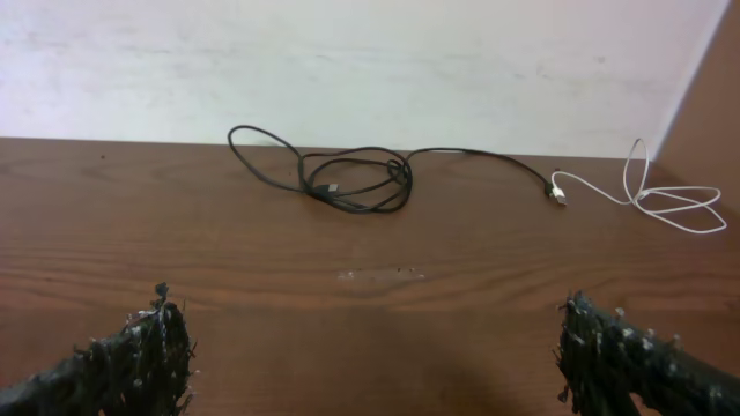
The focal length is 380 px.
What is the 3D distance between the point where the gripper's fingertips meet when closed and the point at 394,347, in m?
0.213

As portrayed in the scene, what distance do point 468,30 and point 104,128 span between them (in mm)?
567

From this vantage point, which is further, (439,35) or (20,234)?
(439,35)

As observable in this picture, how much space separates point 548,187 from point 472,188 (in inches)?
4.45

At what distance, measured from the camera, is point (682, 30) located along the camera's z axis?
551mm

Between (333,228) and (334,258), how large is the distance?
0.052 meters

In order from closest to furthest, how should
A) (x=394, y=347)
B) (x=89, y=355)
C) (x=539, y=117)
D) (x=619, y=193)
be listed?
(x=89, y=355), (x=394, y=347), (x=619, y=193), (x=539, y=117)

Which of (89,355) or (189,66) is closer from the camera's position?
(89,355)

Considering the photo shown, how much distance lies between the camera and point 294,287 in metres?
0.342

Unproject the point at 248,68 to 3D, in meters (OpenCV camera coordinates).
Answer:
(-0.172, -0.200, 0.542)

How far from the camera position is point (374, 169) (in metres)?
0.557

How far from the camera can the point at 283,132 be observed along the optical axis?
595 millimetres

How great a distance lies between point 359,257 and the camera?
0.383 m

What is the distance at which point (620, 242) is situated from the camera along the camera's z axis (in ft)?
1.404

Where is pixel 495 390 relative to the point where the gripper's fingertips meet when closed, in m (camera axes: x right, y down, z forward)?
(0.092, 0.095, 0.170)

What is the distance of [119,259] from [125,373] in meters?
0.345

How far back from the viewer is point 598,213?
482 mm

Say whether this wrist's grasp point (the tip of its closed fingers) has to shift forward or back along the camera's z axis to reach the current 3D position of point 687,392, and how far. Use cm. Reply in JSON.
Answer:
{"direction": "back", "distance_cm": 3.7}

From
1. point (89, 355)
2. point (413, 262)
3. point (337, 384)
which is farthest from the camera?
point (413, 262)

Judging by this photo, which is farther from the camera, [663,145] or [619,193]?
[663,145]

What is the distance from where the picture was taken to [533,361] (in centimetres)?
28.7

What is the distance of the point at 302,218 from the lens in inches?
17.18

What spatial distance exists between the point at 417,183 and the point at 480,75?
0.655 ft

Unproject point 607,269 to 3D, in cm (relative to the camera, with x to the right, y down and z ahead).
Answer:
(24.9, 6.5, 38.4)

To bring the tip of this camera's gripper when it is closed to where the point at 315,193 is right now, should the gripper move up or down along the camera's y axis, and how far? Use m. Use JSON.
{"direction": "up", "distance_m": 0.052}

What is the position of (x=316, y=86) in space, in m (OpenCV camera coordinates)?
(-0.075, -0.181, 0.562)

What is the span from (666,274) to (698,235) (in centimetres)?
11.9
